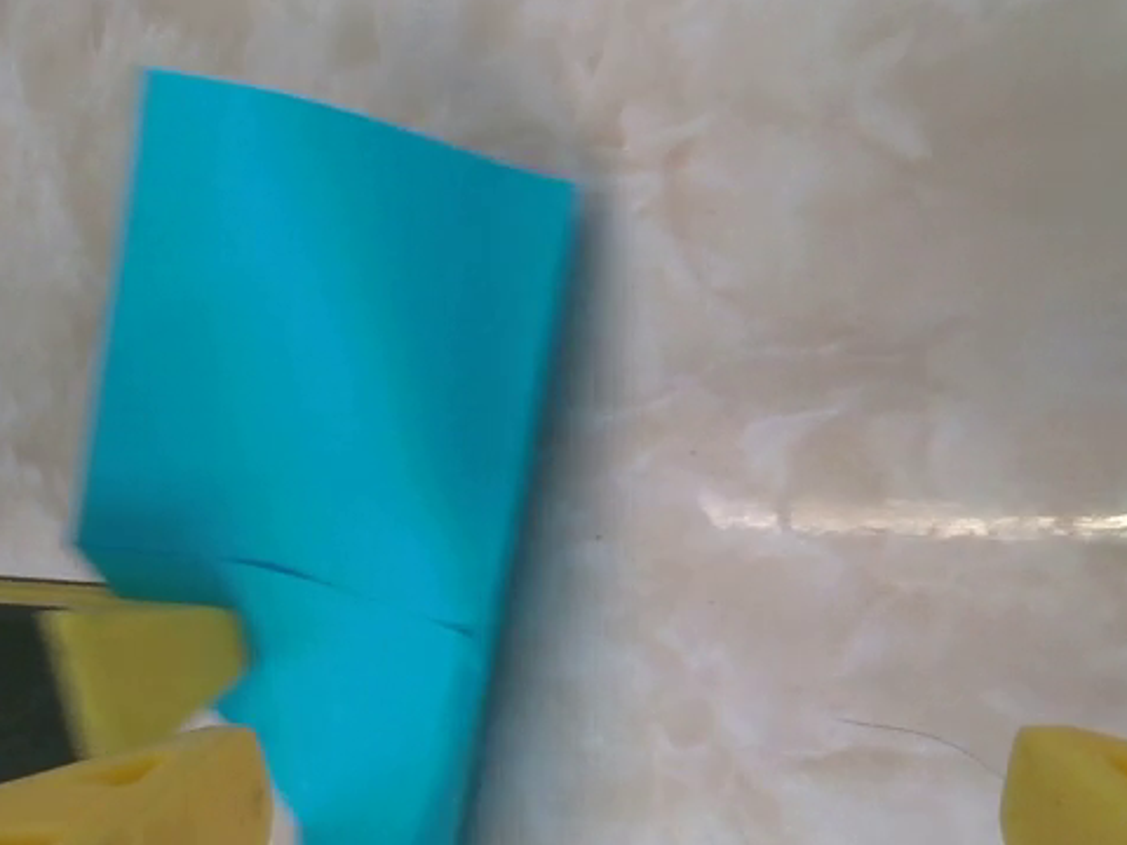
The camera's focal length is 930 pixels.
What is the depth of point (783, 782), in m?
0.179
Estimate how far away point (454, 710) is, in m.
0.198
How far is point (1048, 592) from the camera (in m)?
0.155
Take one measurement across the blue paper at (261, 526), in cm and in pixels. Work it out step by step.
True size: about 9.2 cm
Opposite edges: (86, 495), (506, 570)
Size in the image = sqrt((506 - 86)^2 + (570 - 495)^2) = 427 px
